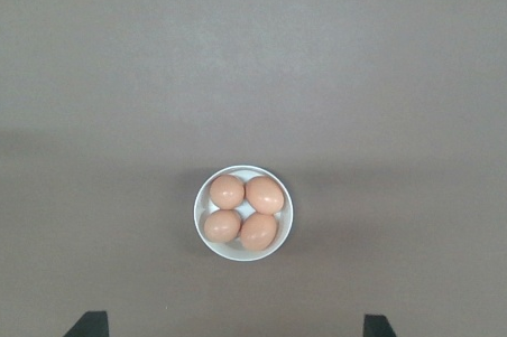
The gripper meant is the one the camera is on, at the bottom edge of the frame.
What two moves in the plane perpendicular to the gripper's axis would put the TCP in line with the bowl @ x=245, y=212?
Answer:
1.5 cm left / 4.2 cm down
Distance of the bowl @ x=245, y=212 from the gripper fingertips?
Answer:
38.8 cm
